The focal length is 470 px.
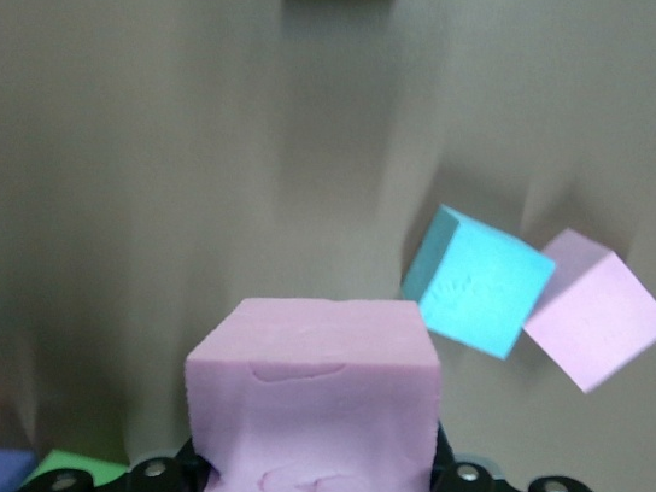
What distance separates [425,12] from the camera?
0.272 m

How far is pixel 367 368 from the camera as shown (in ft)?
0.351

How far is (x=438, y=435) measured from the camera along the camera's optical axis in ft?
0.433

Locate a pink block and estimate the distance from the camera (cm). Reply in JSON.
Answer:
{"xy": [316, 433], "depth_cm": 11.2}

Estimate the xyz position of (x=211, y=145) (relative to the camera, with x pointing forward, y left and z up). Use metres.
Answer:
(0.296, 0.071, 0.062)

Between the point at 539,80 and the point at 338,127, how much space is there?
124 millimetres

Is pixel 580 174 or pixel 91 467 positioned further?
pixel 91 467

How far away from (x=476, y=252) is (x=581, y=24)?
15.2 cm

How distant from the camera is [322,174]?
0.973 ft

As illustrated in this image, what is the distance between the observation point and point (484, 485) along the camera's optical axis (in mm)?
104

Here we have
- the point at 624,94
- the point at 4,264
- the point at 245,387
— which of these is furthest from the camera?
the point at 4,264

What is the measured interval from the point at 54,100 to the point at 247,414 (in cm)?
26.5

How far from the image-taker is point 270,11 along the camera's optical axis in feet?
0.905

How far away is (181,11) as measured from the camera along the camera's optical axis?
0.278 m

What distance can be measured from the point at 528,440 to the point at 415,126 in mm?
245

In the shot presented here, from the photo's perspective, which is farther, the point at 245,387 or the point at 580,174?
the point at 580,174

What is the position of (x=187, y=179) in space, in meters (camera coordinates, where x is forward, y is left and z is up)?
(0.301, 0.088, 0.042)

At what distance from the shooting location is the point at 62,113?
0.296m
